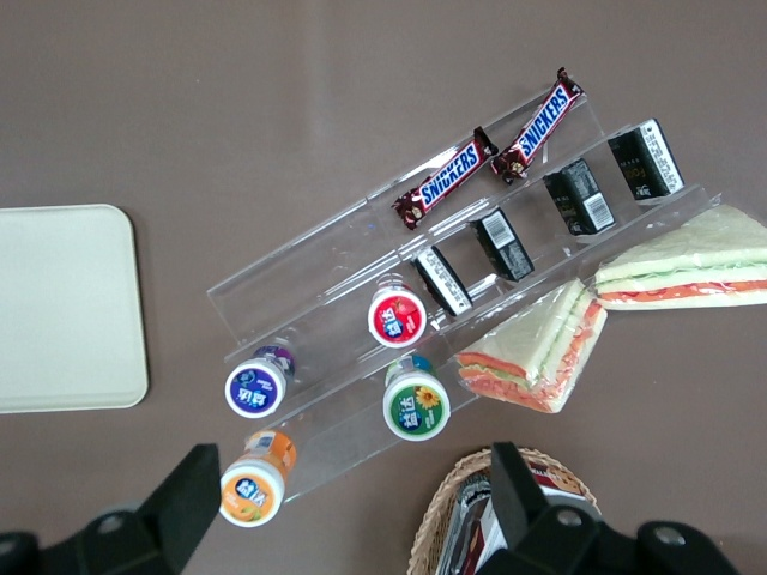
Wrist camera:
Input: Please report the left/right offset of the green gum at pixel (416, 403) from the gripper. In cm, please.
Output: right by 3.1 centimetres
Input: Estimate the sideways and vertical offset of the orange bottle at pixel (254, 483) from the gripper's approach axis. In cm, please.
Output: left by 10.3 centimetres, down by 13.7 centimetres
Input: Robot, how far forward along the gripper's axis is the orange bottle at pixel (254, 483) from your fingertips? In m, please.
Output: 0.210 metres
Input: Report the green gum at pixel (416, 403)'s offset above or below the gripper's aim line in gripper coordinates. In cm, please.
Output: down by 6.9 centimetres
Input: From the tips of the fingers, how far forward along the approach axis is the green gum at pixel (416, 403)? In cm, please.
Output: 21.8 centimetres
